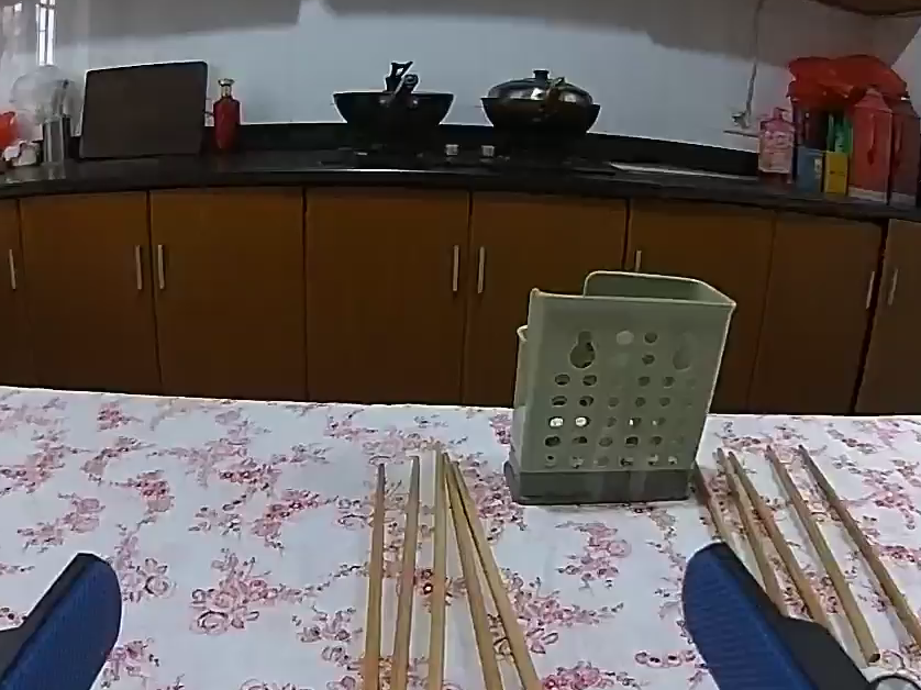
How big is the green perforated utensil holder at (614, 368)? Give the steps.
Real span ≈ 15.7 cm
Opposite edges: (608, 503), (630, 273)
Apparent span = sqrt((630 - 608)^2 + (503 - 273)^2) = 231 px
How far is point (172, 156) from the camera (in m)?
1.874
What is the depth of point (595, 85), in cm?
194.4
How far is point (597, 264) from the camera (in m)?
1.567
